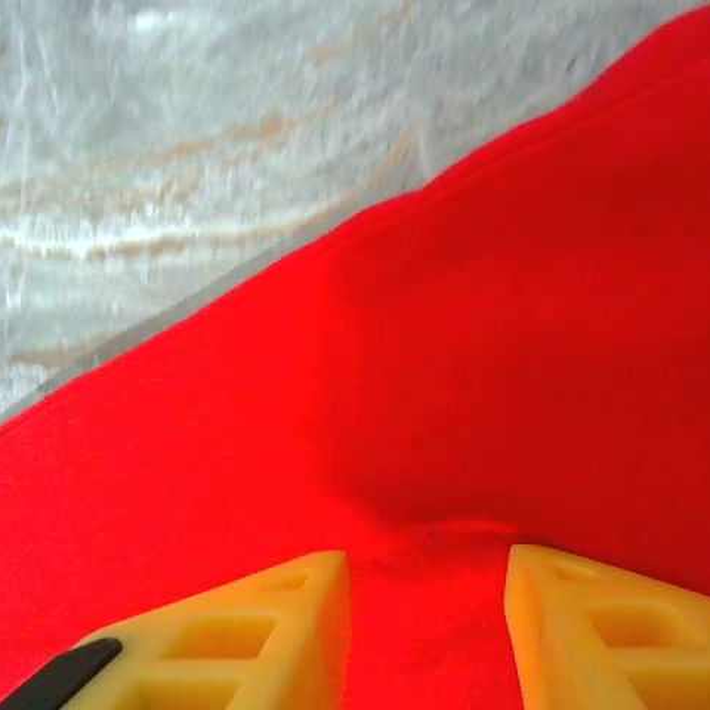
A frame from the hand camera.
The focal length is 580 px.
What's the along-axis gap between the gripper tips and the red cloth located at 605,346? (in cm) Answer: About 0.8 centimeters.
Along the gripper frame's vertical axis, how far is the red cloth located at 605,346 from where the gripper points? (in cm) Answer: Up by 3.7 centimeters.
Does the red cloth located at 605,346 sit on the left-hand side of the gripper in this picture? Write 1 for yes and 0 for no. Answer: 0
